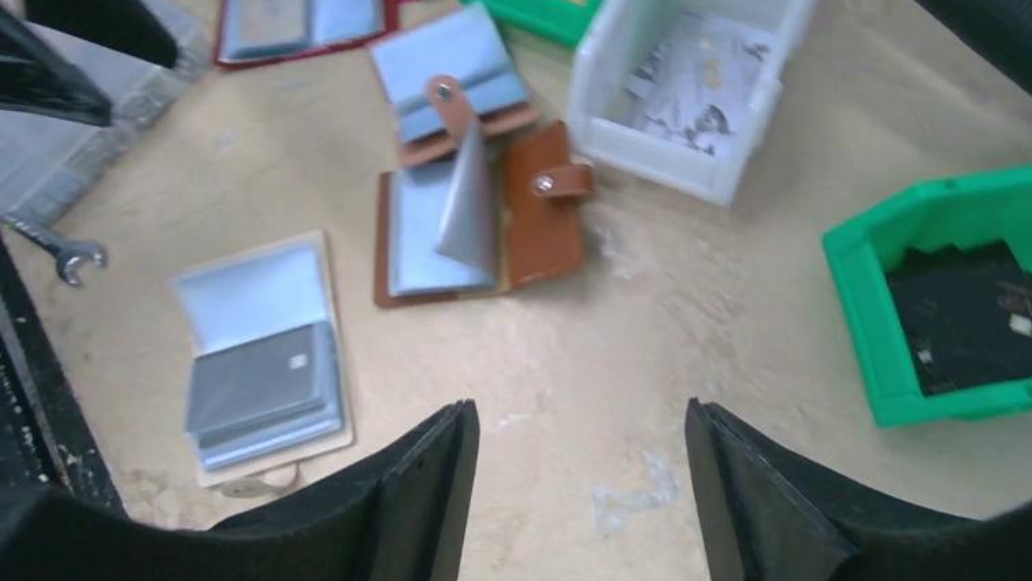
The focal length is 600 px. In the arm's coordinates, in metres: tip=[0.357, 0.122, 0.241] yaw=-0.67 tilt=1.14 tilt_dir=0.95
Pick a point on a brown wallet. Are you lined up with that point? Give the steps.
Brown wallet: pixel (545, 184)
Spot straight below the gripper: (621, 496)
Gap right in the image: about -0.039 m
Gap up in the image: about 0.182 m
Image right, in the arm's axes = (cos(yaw), sin(yaw)) = (cos(-0.67), sin(-0.67)) = (0.784, -0.621)
Image up, in the arm's axes = (-sin(yaw), cos(yaw)) = (0.621, 0.784)
Move = gap right * image right + gap up * image up = -0.039 * (0.784, -0.621) + 0.182 * (0.621, 0.784) = (0.082, 0.167) m
Goal = tip + move = (0.357, 0.122) + (0.082, 0.167) = (0.439, 0.289) m
Distance to move = sqrt(0.082^2 + 0.167^2) = 0.186 m
Lined up (within 0.02 m)? 0.186 >= 0.02, so no
